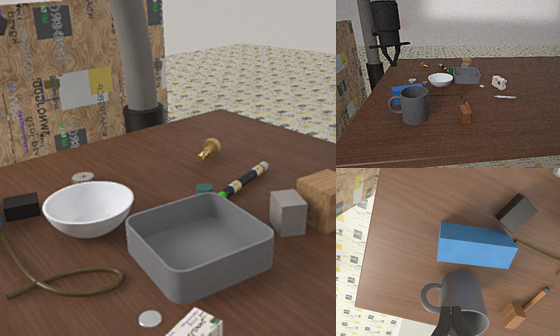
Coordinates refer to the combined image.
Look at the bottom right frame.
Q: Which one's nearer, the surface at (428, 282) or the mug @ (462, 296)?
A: The mug @ (462, 296), by the look of it.
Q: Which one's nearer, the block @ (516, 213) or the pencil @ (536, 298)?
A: The block, by the look of it.
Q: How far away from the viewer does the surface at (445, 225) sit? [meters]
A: Roughly 0.223 m.
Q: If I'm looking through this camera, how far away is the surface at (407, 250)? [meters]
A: Somewhere near 0.260 m.
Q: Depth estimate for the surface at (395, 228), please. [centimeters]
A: Roughly 23.7 cm.
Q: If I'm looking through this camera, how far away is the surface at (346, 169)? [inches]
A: It's 21.0 in away.
